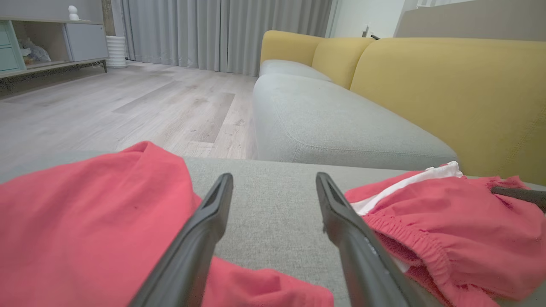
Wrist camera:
The depth at the low cabinet near (51, 42) is 1.66 m.
The surface at (102, 140) is at a depth of 1.01 m.
The z-distance from the camera to the surface at (133, 47) is 3.02 m.
In this photo, of the surface at (332, 21) and the surface at (289, 68), the more distant one is the surface at (332, 21).
